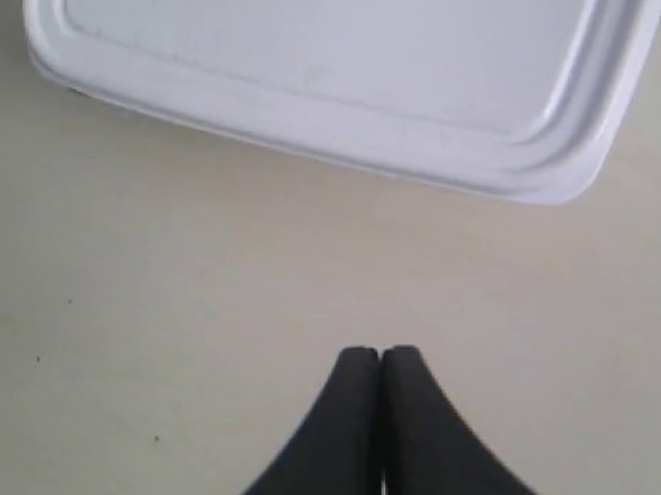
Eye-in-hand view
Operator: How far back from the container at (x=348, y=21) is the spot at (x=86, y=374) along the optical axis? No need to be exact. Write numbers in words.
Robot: Ninety-seven millimetres.
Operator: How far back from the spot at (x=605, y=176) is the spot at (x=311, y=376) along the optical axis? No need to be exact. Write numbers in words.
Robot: Thirty-six millimetres.
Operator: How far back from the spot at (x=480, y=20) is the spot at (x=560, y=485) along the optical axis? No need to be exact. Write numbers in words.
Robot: Forty-three millimetres.
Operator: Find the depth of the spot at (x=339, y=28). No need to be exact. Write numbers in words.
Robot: Two hundred four millimetres.
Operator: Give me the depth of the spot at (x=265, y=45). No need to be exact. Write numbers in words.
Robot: Two hundred eleven millimetres.
